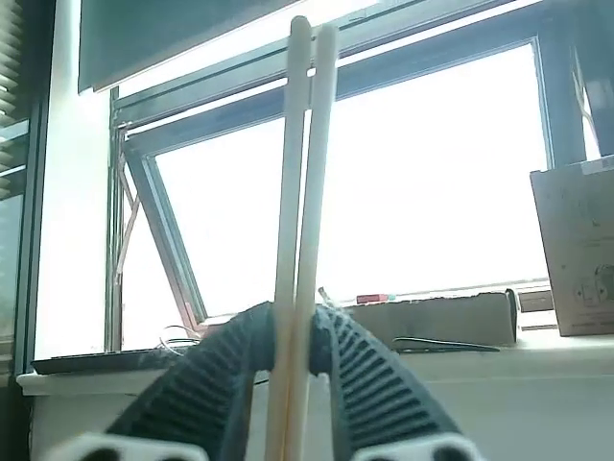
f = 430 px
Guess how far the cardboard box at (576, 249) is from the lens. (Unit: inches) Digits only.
18.6
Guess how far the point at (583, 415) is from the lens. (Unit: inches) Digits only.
15.9
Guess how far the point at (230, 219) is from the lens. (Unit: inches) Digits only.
38.4
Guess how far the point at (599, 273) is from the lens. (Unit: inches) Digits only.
18.1
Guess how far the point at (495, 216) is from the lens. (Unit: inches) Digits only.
31.9
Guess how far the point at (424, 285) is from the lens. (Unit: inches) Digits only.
35.0
